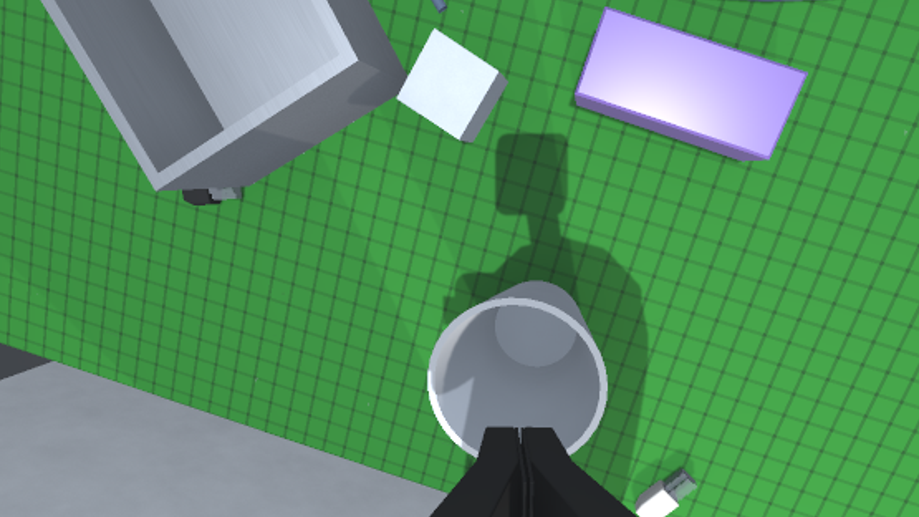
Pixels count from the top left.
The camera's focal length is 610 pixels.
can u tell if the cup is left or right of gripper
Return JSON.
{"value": "right"}
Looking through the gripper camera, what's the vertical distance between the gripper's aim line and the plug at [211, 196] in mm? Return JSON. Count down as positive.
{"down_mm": -64}
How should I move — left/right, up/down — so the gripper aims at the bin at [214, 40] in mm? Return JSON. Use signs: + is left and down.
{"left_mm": 157, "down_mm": -149}
